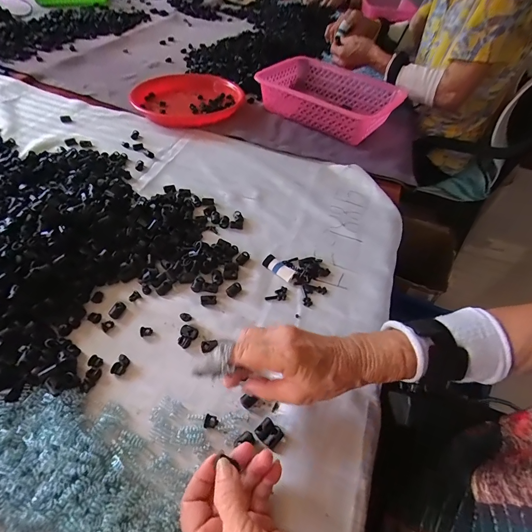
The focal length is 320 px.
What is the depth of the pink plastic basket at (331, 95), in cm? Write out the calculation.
Endpoints: (261, 69), (385, 120)
Physical size ≈ 27.5 cm
Apparent size = √((385 - 261)² + (120 - 69)²) = 134 px
Distance = focal length × physical size / apparent size = 320 × 27.5 / 134 = 65.7 cm
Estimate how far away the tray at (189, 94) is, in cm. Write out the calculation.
Endpoints: (129, 101), (245, 101)
Physical size ≈ 25.7 cm
Apparent size = 245 - 129 = 116 px
Distance = focal length × physical size / apparent size = 320 × 25.7 / 116 = 70.9 cm
